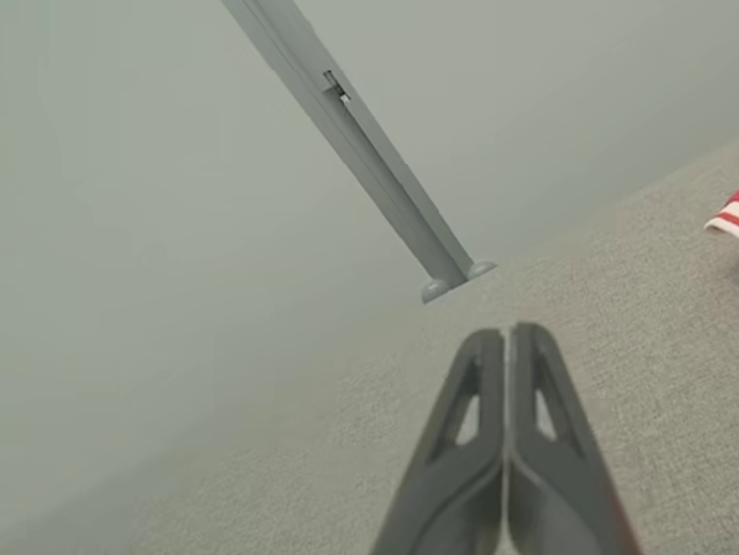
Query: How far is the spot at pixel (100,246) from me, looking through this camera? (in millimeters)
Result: 902 millimeters
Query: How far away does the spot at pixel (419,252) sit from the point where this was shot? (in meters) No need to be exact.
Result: 0.84 meters
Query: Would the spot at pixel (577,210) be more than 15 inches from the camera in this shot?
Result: yes
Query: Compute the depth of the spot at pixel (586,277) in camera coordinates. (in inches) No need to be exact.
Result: 16 inches
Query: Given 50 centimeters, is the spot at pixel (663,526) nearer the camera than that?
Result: yes
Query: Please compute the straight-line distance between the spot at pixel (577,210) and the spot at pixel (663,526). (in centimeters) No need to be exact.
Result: 58 centimeters
